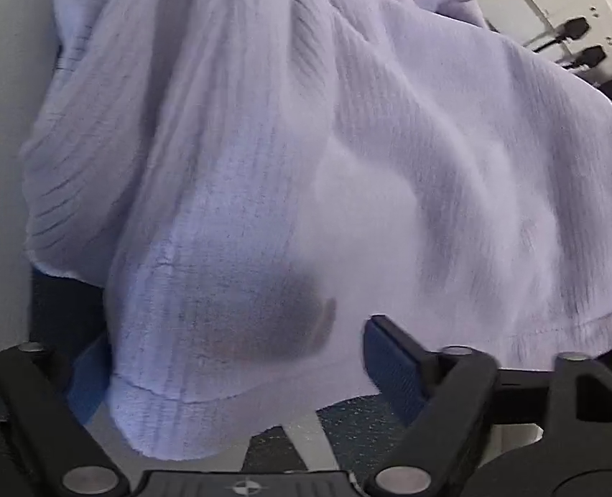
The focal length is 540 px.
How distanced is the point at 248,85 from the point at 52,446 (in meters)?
0.09

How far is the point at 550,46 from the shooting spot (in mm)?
648

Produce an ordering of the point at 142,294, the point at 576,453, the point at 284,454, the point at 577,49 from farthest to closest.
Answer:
the point at 577,49
the point at 284,454
the point at 142,294
the point at 576,453

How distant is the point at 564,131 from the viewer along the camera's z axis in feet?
0.74

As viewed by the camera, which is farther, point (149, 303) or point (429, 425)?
point (149, 303)

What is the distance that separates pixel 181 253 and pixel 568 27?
26.69 inches

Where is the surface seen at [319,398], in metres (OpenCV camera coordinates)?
(0.004, 0.044, 0.155)

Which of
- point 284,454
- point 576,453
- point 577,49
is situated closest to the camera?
point 576,453

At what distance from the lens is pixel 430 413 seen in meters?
0.08

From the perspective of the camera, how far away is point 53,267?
0.13m

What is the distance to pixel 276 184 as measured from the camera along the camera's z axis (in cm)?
12.8

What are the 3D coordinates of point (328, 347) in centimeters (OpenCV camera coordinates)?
(0.7, 2.8, 15.2)

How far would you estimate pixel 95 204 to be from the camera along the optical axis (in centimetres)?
12.4

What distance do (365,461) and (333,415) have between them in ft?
0.09

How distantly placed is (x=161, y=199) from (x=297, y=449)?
4.51 inches

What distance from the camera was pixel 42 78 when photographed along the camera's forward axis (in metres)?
0.16

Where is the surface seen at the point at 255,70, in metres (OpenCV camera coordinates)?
(-0.012, -0.043, 0.126)

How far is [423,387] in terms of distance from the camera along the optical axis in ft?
0.35

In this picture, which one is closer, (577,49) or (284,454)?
(284,454)

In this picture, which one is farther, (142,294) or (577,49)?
(577,49)

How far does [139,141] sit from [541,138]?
18.0 centimetres

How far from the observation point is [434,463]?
0.228 feet

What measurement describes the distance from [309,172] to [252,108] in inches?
0.85
